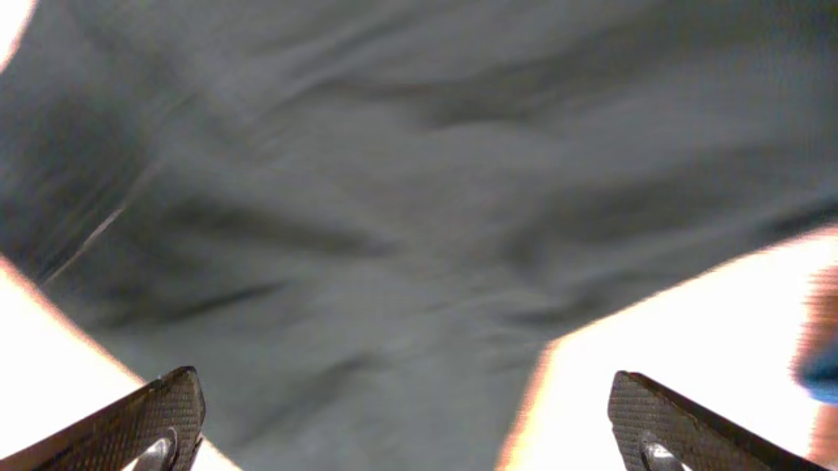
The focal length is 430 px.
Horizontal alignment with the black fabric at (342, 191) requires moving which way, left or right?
left
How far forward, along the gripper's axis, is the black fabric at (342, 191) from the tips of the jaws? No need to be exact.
about 0.15 m
